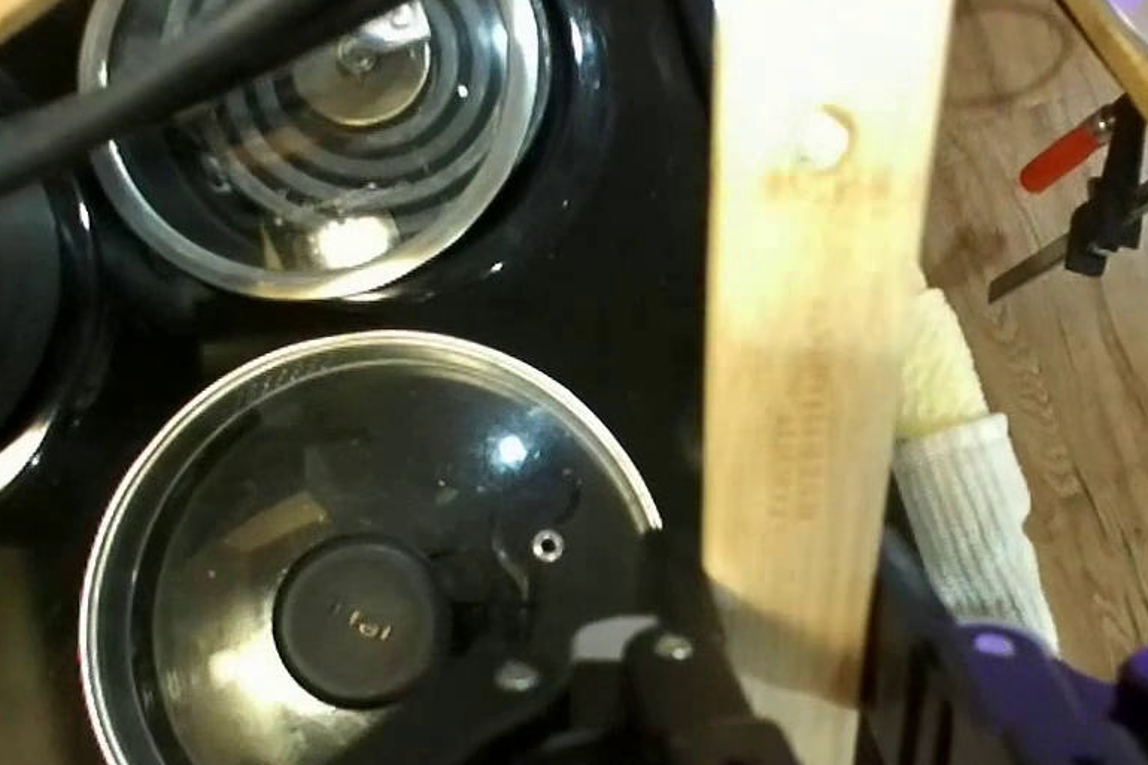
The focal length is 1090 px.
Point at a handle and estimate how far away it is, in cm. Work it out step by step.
Location: (814, 395)
Endpoints: (704, 389), (901, 397)
Apparent size = √((901 - 704)² + (397 - 389)²) = 197 px
True size ≈ 2.5 cm
Distance = focal length × true size / apparent size = 1090 × 2.5 / 197 = 13.8 cm
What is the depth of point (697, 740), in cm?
10.2
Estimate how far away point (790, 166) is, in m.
0.129
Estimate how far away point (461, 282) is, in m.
0.425
